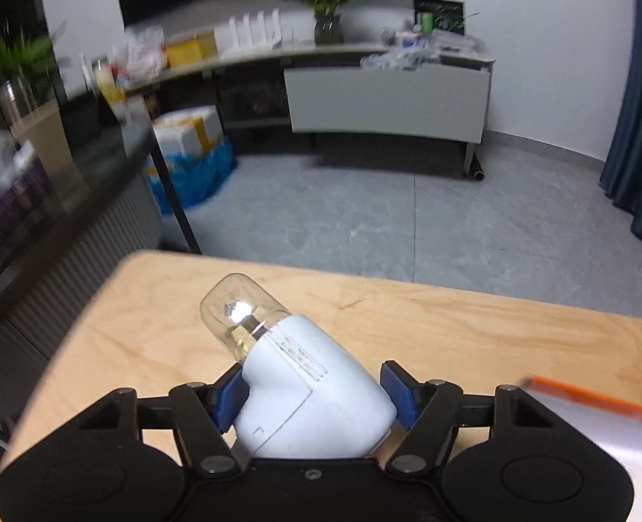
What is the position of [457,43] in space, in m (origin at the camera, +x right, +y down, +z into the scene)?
(0.481, -0.780, 0.897)

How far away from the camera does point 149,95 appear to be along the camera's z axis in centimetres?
109.7

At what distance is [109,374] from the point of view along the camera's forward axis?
199 millimetres

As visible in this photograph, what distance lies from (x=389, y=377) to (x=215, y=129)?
1.20m

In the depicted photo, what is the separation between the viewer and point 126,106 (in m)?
1.08

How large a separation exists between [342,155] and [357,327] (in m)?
1.12

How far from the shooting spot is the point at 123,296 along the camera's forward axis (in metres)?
0.26

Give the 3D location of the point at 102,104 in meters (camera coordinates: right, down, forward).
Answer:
(-0.398, -0.302, 0.457)

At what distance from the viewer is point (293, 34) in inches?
45.41

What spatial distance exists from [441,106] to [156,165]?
2.570 ft

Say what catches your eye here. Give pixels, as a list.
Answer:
- clear glass dome (241, 312)

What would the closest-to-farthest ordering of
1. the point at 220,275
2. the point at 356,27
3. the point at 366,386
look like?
the point at 366,386, the point at 220,275, the point at 356,27

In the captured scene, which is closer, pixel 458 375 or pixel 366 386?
pixel 366 386

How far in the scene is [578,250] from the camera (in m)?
0.79

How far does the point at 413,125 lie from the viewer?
923 millimetres

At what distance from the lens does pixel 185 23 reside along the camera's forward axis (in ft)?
3.77

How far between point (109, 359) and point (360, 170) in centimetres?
106.8

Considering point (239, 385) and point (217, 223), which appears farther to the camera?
point (217, 223)
